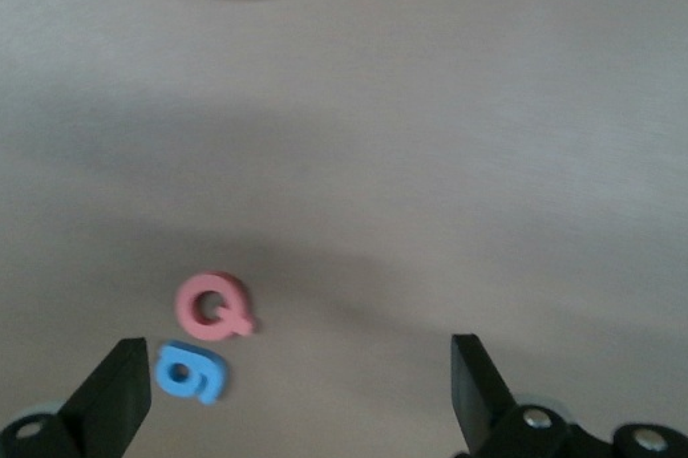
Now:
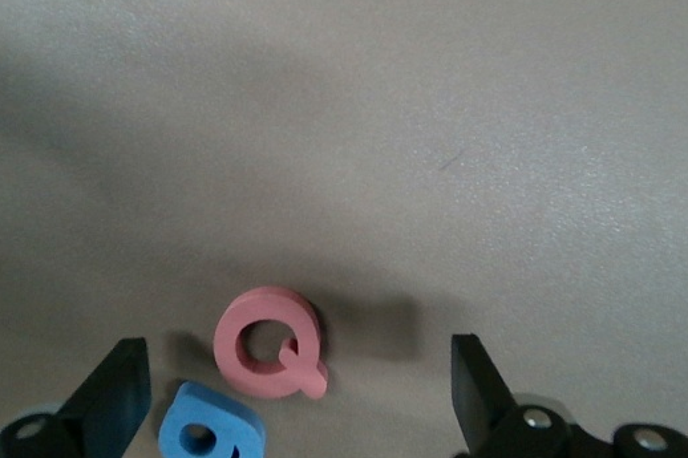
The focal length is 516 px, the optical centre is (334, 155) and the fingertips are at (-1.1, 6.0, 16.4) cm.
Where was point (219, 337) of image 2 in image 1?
[178, 305]
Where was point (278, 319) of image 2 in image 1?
[215, 290]
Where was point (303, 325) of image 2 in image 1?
[231, 293]
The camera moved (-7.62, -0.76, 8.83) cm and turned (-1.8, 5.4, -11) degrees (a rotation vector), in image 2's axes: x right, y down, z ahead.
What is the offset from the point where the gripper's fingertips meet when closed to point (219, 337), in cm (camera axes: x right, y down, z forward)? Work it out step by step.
Match in image 1: (178, 305)
Lens distortion: small
Without the rotation = (178, 305) rotated by (1.8, -5.4, 11) degrees = (100, 255)
Shift in x = 100 - 219 = -119 px
Pixels from centre = 100 - 334 = -234 px
Depth = (focal length * move right - pixels from centre * move ahead) / shift = (516 * (-7.62) - (-234) * 8.83) / (-119) = (-3931.92 - (-2066.22)) / (-119) = -1865.7 / (-119) = 15.7 cm
Right of the camera = (x - centre x) * depth / focal length = (219 - 334) * 15.7 / 516 = -3.5 cm
Down from the camera = (y - centre y) * depth / focal length = (337 - 155) * 15.7 / 516 = 5.5 cm
From the fingertips = (right, down, depth) - fingertips = (-3.5, 5.5, 15.7) - (-1.1, 6.0, 16.4) = (-2.4, -0.5, -0.7) cm
Between the fingers? maybe
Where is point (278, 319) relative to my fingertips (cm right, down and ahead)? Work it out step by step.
Match in image 1: (215, 290)
Lens distortion: small
Without the rotation = (215, 290) rotated by (1.8, -5.4, 11) degrees = (141, 246)
Shift in x = 141 - 278 = -137 px
Pixels from centre = 141 - 334 = -193 px
Depth = (focal length * move right - pixels from centre * move ahead) / shift = (516 * (-7.62) - (-193) * 8.83) / (-137) = (-3931.92 - (-1704.19)) / (-137) = -2227.73 / (-137) = 16.3 cm
Right of the camera = (x - centre x) * depth / focal length = (278 - 334) * 16.3 / 516 = -1.8 cm
Down from the camera = (y - centre y) * depth / focal length = (319 - 155) * 16.3 / 516 = 5.2 cm
From the fingertips = (right, down, depth) - fingertips = (-1.8, 5.2, 16.3) - (-1.1, 6.0, 16.4) = (-0.7, -0.8, -0.1) cm
Between the fingers? yes
